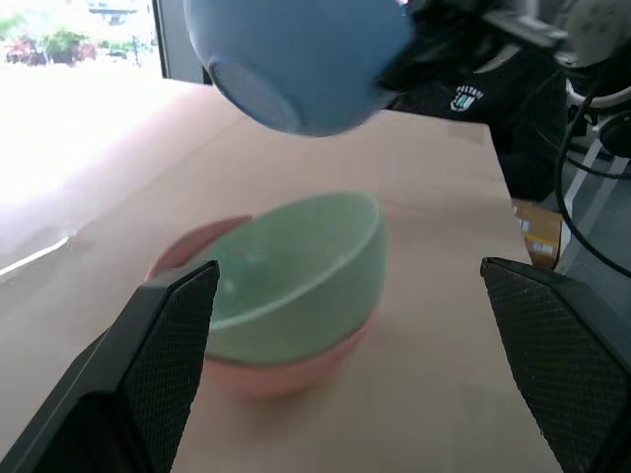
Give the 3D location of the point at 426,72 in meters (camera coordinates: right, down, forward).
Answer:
(0.065, -0.097, 0.226)

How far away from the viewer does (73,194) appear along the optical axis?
0.396 metres

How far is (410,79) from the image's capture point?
0.742 ft

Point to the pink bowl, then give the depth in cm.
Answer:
(287,371), 17.7 cm

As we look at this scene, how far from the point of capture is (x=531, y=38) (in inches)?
8.92

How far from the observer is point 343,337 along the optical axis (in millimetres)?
186

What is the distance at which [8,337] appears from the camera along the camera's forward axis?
24.7cm

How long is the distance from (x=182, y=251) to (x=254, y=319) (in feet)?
0.329

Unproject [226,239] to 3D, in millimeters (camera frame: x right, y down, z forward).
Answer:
(-57, 1, 249)

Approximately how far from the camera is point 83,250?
32.2 cm

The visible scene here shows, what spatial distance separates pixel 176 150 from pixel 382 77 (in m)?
0.352

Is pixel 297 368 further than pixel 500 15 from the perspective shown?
No

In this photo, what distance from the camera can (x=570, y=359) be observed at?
6.8cm

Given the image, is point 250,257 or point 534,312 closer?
point 534,312

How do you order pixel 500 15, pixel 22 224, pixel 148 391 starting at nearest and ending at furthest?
pixel 148 391, pixel 500 15, pixel 22 224

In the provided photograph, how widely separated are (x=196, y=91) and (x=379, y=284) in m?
0.643

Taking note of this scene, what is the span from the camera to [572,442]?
0.067 m

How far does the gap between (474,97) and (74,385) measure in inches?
35.36
